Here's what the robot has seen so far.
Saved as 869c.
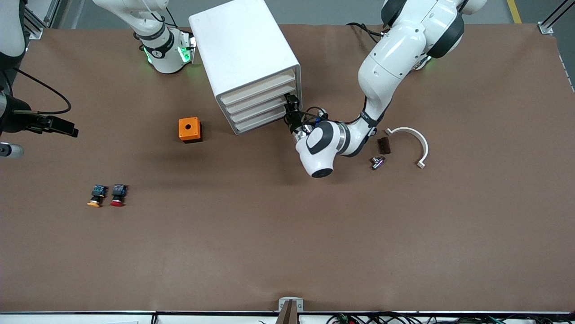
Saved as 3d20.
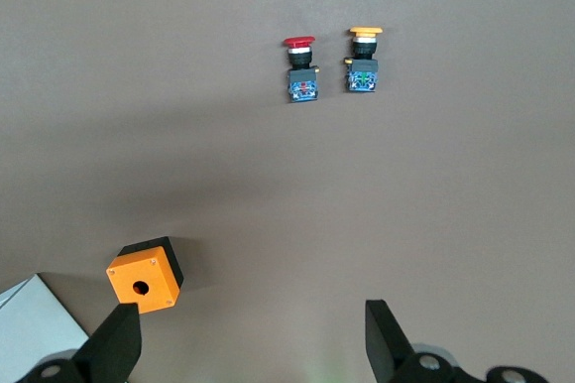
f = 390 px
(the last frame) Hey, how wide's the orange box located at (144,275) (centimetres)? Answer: I'd put it at 9.2cm.
